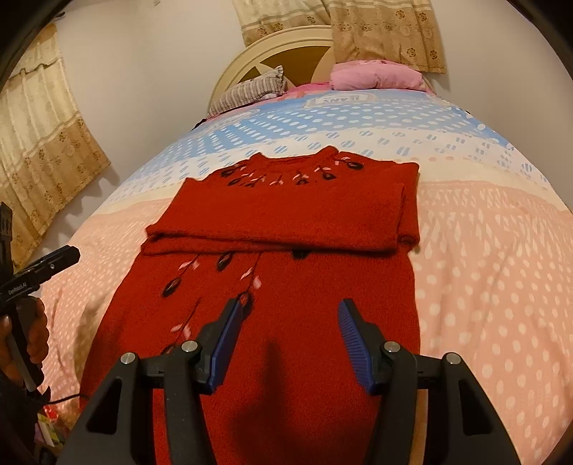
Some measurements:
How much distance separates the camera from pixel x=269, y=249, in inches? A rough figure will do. The camera is 9 in from pixel x=269, y=249.
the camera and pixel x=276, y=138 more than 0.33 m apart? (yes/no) Yes.
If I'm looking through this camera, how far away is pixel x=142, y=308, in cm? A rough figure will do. Roughly 22 cm from the viewpoint.
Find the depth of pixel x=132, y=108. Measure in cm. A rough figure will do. It's about 143 cm away.
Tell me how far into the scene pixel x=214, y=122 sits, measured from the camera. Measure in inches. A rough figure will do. Around 47 in.
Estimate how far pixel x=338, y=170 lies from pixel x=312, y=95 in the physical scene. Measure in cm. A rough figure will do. My estimate is 100 cm.
